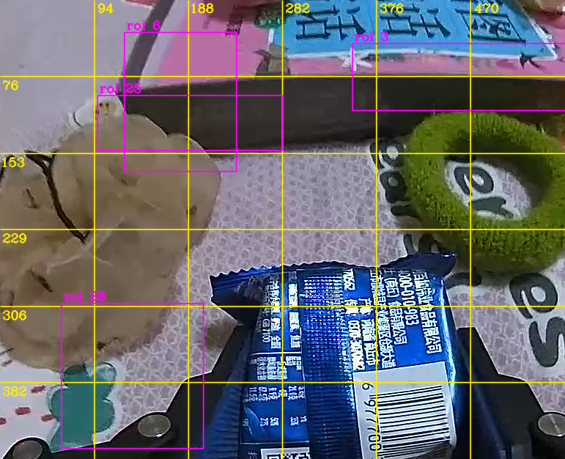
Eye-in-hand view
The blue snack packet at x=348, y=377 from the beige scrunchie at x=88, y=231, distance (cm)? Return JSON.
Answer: {"result_cm": 8.9}
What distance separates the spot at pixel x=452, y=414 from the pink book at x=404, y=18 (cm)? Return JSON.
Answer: {"result_cm": 22.9}
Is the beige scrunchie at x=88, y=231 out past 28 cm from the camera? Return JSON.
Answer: {"result": false}
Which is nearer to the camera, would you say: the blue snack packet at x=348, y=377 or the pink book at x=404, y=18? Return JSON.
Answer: {"result": "blue snack packet"}
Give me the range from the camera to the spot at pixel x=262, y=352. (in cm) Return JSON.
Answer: {"result_cm": 10.4}
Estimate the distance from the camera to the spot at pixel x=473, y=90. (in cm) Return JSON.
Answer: {"result_cm": 17.1}
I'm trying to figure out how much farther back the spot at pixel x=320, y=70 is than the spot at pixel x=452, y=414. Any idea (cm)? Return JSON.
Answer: {"result_cm": 13.0}
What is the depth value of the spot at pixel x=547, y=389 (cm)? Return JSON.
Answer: {"result_cm": 11.4}
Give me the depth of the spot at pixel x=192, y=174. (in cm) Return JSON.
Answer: {"result_cm": 14.9}
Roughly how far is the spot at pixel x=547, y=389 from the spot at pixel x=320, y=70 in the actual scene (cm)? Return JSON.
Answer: {"result_cm": 17.8}
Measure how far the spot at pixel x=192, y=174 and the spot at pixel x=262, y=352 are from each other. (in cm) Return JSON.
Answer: {"result_cm": 6.9}
